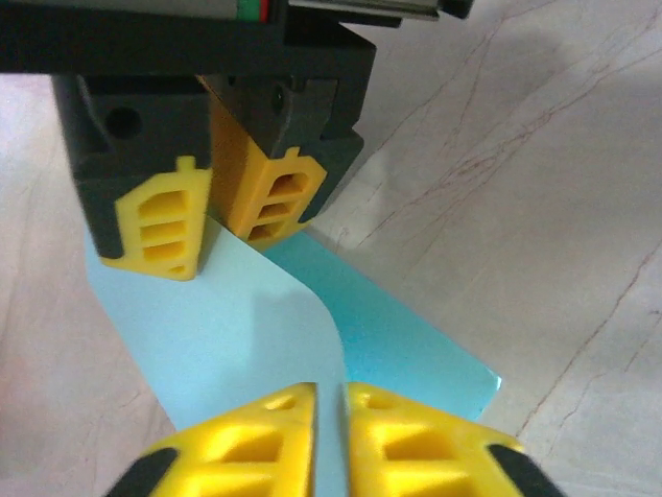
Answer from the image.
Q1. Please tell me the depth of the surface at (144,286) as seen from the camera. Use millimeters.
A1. about 155mm

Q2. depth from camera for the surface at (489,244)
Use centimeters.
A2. about 11.7cm

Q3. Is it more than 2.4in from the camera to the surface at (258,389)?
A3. yes

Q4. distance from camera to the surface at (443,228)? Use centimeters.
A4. about 12.5cm

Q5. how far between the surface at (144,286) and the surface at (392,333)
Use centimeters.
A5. about 9.5cm

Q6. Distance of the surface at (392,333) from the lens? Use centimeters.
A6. about 12.7cm

